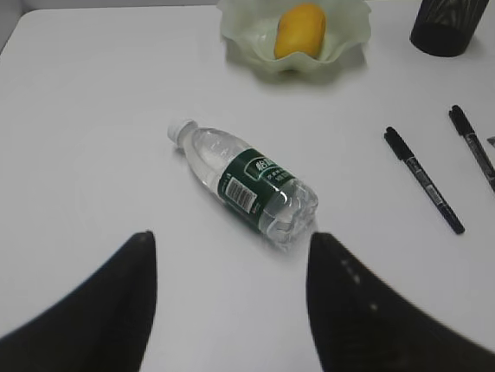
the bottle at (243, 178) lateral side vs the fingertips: right
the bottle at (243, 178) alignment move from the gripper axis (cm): 1.6 to the right and 8.7 down
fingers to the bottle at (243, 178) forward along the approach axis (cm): 25.2
